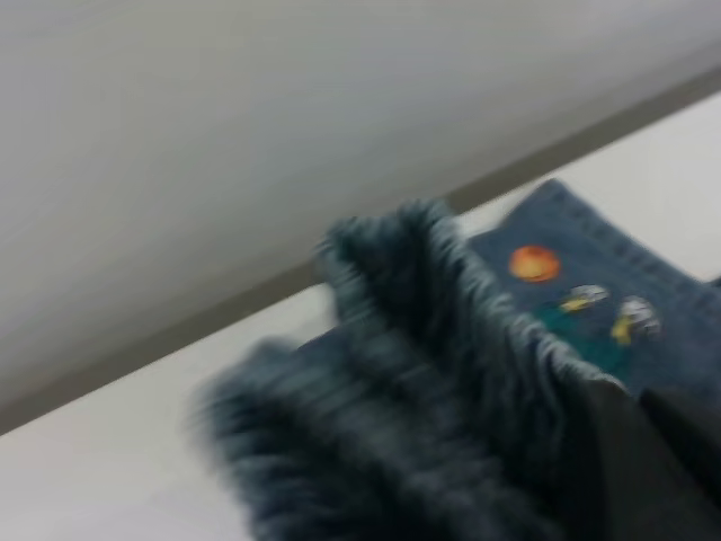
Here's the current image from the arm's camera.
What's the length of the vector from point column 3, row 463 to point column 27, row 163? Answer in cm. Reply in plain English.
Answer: Close to 17.7 centimeters.
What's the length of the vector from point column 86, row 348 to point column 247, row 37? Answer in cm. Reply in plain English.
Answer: Close to 25.3 centimeters.
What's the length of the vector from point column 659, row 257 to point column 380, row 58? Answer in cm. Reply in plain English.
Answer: Close to 21.8 centimeters.
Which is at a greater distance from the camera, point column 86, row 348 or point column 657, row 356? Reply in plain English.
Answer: Looks like point column 86, row 348.
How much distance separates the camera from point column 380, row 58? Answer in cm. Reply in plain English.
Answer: Somewhere near 40.9 centimeters.
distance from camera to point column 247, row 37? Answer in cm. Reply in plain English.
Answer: Estimated at 35.5 centimeters.
